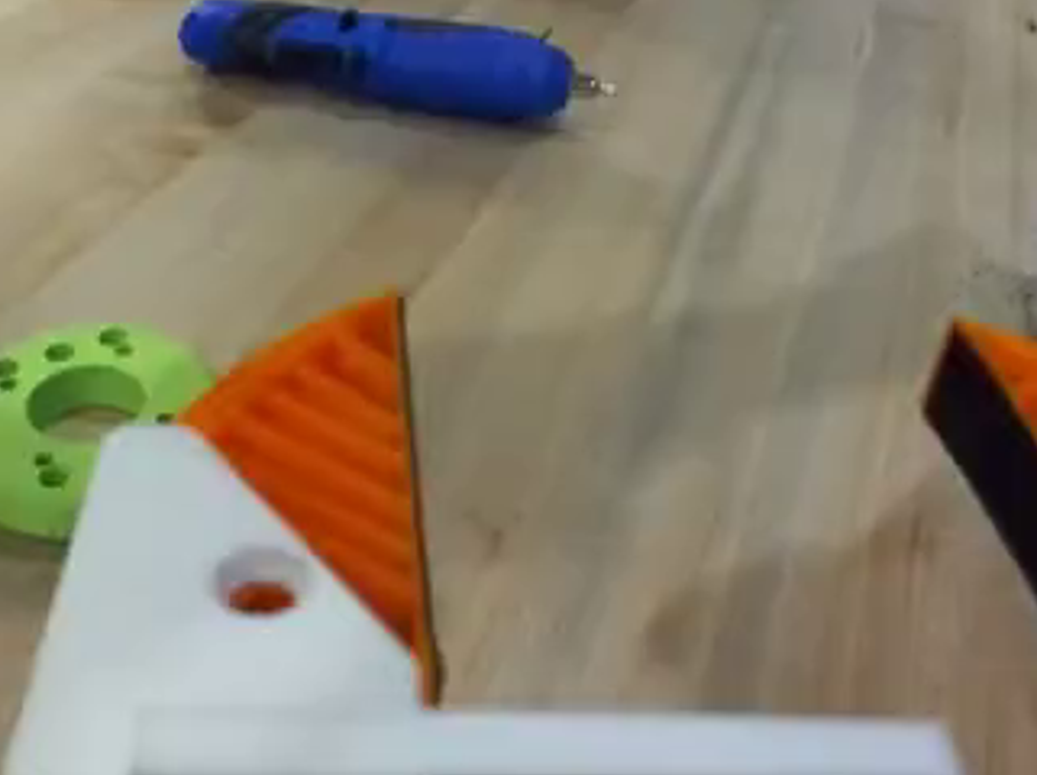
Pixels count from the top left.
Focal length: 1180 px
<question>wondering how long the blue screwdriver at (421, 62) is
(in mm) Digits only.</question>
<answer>229</answer>
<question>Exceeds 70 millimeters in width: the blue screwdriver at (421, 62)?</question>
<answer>Nope</answer>
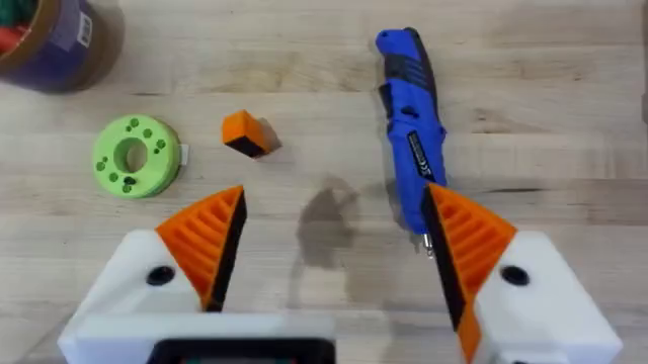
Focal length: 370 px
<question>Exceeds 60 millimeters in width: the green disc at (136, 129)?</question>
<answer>Yep</answer>
